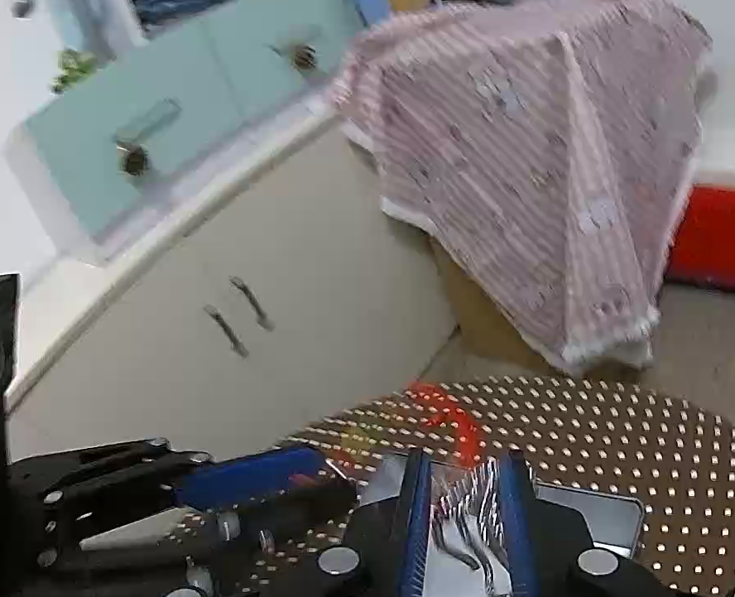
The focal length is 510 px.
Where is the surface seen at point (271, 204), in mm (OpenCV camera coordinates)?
(-172, -166, 888)

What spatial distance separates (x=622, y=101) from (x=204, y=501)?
2.991 ft

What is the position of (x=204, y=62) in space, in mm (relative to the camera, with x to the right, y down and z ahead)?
(-310, -427, 832)

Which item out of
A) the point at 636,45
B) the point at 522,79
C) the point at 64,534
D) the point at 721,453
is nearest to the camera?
the point at 64,534

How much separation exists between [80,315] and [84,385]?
10.1 centimetres

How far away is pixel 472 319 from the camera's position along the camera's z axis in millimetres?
1260

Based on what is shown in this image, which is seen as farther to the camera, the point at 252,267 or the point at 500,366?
the point at 500,366

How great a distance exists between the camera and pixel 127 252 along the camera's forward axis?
79.2 cm

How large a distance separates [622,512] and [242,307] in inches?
30.07

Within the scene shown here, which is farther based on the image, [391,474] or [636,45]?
[636,45]

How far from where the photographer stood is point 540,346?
107.3cm

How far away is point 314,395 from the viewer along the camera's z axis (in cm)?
103.3

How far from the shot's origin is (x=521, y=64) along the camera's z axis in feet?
2.429

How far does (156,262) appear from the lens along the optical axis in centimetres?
75.1

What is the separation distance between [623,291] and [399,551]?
2.759ft

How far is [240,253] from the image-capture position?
85.9 centimetres

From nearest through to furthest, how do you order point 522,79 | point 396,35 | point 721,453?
point 721,453, point 522,79, point 396,35

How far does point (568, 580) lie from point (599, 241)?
31.24 inches

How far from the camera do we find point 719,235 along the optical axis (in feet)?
3.379

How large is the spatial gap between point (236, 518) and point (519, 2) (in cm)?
135.5

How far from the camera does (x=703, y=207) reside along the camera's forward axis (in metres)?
1.018

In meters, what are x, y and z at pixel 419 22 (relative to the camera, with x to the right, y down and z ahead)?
(0.088, -0.596, 0.990)

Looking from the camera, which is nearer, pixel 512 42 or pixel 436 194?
pixel 512 42
